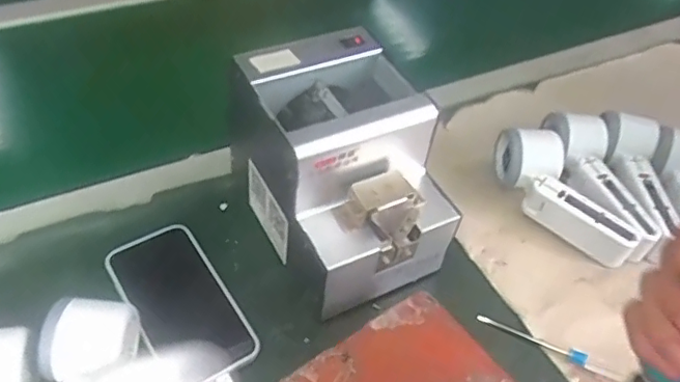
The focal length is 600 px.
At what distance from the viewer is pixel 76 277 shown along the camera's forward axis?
0.490 metres

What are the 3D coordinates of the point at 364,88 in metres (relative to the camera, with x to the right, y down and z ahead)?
(0.021, -0.088, 0.515)

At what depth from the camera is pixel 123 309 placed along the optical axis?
436 mm

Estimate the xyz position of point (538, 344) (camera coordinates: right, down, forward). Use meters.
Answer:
(0.164, 0.126, 0.493)

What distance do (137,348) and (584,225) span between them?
397 mm

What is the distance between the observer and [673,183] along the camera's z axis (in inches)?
23.40

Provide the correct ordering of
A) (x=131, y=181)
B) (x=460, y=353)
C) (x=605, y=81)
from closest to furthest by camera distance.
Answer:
1. (x=460, y=353)
2. (x=131, y=181)
3. (x=605, y=81)

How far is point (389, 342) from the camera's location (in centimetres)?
44.1

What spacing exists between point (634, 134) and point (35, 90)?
0.821 metres

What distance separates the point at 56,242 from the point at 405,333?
0.304m

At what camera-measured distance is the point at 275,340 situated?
0.476 m

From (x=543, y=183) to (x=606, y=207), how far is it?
5.9cm

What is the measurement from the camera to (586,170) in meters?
0.582

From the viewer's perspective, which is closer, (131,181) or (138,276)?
(138,276)

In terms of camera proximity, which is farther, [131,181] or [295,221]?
[131,181]

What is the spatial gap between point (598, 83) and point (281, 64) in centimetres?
50.6

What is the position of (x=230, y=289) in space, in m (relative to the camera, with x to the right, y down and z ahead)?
(-0.091, 0.081, 0.497)

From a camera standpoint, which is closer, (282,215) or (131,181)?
(282,215)

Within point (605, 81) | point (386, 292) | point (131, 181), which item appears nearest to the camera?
point (386, 292)

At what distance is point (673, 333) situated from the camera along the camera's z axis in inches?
11.35

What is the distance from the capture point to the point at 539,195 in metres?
0.561

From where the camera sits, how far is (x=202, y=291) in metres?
0.495

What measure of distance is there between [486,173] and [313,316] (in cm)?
25.3
